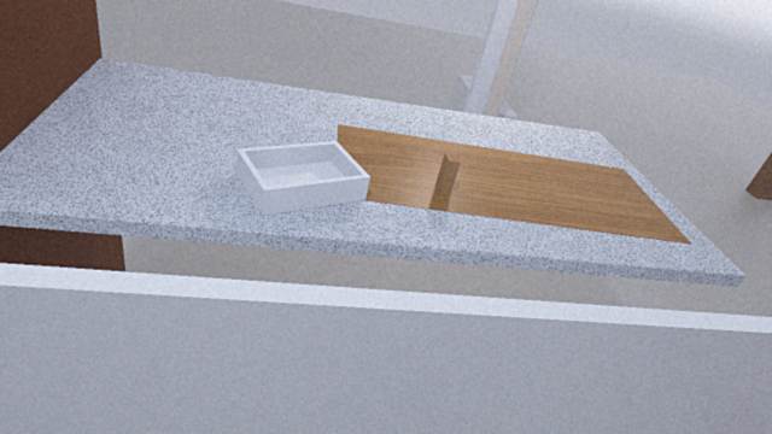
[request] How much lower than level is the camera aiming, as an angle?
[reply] Approx. 33°.
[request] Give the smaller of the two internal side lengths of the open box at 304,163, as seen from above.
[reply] Approx. 11 cm.
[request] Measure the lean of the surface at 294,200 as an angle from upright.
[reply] Approx. 0°.
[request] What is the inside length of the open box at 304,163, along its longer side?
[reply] Approx. 17 cm.
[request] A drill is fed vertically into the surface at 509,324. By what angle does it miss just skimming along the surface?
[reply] Approx. 0°.
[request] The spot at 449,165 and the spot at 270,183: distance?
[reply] Approx. 31 cm.
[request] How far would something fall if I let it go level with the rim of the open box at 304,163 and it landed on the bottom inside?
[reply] Approx. 4 cm.
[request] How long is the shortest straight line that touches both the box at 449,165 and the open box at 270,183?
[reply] Approx. 15 cm.
